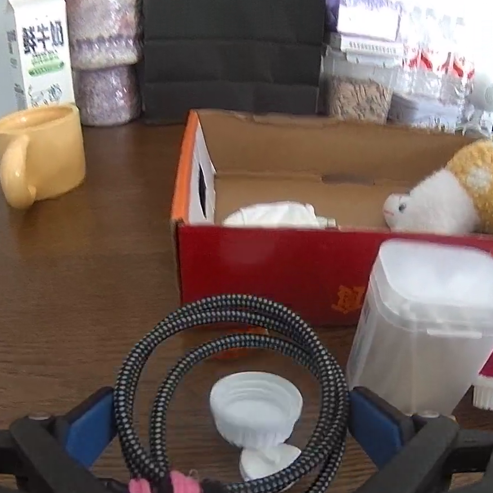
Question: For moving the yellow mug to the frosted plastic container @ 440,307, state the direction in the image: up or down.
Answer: down

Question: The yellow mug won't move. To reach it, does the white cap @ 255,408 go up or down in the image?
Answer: up

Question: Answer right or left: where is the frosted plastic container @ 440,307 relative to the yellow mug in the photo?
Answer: right

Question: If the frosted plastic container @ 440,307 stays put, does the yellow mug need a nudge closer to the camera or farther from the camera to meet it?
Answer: closer

